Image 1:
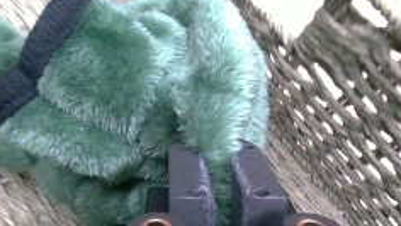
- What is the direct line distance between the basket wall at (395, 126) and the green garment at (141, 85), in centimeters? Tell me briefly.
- Estimated: 10.1 centimeters.
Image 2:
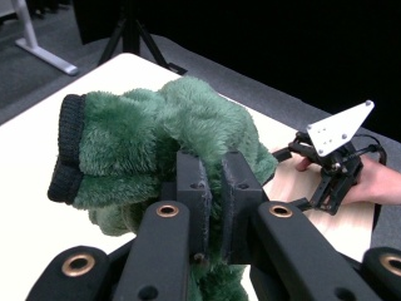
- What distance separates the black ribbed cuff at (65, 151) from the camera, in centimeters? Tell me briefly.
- 10.6 centimeters or so.
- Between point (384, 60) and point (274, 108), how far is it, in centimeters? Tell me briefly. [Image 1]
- Roughly 8.4 centimeters in a straight line.
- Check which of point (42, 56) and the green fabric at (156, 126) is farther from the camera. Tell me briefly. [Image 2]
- point (42, 56)
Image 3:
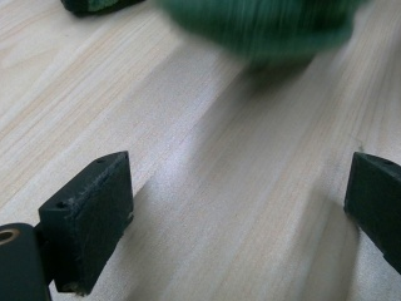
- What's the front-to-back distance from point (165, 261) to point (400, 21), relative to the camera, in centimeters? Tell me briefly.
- I'd say 5.3 centimeters.
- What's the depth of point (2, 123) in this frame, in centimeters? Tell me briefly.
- Somewhere near 12.6 centimeters.
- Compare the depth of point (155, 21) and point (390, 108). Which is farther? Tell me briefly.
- That would be point (155, 21).
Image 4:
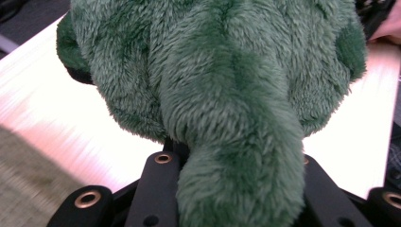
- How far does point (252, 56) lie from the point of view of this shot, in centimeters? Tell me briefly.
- The camera is 7.3 centimeters from point (252, 56).
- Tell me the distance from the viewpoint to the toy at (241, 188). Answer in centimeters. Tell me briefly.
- 5.8 centimeters.
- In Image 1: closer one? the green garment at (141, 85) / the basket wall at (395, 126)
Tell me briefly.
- That would be the green garment.
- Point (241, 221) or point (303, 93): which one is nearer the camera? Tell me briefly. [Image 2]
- Closer: point (241, 221)
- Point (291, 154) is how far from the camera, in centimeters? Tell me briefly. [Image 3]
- About 11.2 centimeters from the camera.
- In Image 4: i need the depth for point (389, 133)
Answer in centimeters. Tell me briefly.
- Around 30.3 centimeters.
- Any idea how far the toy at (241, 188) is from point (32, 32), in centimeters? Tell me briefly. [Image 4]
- It's about 174.2 centimeters.
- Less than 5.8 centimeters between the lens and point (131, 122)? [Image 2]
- No.
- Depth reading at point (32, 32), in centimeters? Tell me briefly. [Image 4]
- 130.6 centimeters from the camera.
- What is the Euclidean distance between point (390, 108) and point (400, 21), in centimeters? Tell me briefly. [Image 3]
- About 6.6 centimeters apart.
